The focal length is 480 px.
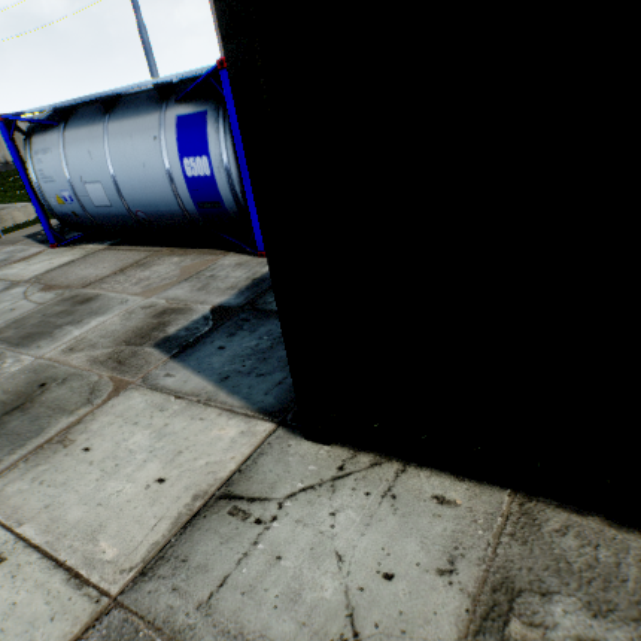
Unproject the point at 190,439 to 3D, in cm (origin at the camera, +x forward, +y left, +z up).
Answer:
(417, 118, -108)

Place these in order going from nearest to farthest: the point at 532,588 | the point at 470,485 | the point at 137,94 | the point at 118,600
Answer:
the point at 532,588 < the point at 118,600 < the point at 470,485 < the point at 137,94

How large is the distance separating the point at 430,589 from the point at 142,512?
2.15 metres

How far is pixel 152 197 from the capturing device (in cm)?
950

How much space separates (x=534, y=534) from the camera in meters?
2.84

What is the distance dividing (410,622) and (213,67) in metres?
7.75

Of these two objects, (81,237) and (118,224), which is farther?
(81,237)

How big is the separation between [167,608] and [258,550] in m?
0.64

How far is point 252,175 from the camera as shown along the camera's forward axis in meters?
3.03

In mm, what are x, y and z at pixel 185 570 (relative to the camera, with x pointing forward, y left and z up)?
(2913, 881, -1629)

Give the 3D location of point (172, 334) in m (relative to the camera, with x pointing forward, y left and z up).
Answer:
(6.27, 1.98, -0.21)

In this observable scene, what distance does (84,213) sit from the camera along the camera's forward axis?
11007mm

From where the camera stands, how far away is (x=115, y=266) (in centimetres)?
970

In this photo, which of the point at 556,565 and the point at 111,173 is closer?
the point at 556,565

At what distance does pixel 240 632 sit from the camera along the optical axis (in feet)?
8.18

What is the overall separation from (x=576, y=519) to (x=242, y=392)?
9.99 feet

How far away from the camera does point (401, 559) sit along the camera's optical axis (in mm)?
2792

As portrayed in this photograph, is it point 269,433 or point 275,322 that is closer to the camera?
point 269,433

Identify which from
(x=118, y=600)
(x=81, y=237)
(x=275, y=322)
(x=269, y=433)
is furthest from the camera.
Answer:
(x=81, y=237)

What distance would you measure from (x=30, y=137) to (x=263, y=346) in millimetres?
9054

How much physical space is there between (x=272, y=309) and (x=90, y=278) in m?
4.72

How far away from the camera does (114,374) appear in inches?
216

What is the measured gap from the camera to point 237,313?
259 inches
